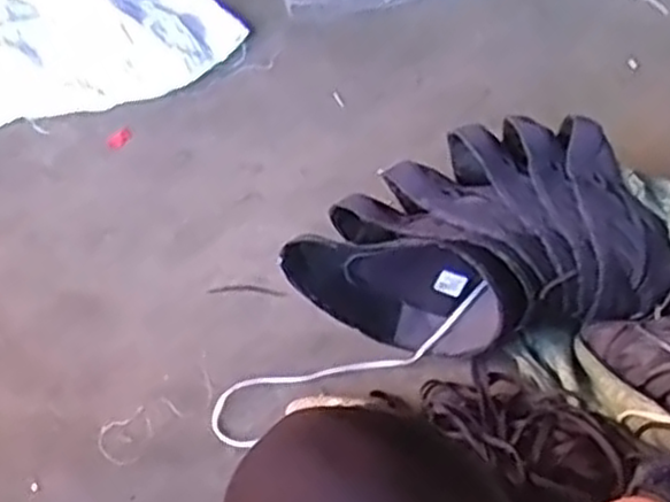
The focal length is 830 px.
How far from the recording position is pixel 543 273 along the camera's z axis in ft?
2.733

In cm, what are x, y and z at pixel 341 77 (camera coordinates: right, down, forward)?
(0.9, -23.8, 114.8)

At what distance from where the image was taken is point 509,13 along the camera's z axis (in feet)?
4.303

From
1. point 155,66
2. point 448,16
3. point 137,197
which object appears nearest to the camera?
point 137,197

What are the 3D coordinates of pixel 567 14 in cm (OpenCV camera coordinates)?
(36.1, -36.9, 132.3)

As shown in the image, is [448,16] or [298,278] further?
[448,16]

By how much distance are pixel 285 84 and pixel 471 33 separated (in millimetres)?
317

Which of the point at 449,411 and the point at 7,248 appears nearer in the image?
the point at 449,411

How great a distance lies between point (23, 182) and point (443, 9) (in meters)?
0.668

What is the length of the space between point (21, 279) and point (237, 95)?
14.96 inches

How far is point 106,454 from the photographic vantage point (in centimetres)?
80.3

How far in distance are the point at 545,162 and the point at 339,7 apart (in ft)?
1.612

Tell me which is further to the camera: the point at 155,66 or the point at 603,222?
the point at 155,66

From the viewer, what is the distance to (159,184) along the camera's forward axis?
1.015 m

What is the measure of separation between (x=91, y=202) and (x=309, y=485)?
2.316 ft

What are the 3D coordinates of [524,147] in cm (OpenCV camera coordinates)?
(19.2, -10.5, 85.8)

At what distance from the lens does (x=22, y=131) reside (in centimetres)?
103.3

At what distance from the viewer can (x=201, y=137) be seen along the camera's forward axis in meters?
1.058

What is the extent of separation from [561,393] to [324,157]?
40.1 centimetres

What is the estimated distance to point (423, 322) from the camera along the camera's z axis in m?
0.917

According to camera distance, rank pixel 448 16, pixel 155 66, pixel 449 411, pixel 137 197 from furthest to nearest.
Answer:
pixel 448 16 → pixel 155 66 → pixel 137 197 → pixel 449 411

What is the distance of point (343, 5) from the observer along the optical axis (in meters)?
1.216

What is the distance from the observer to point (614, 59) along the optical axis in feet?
4.197
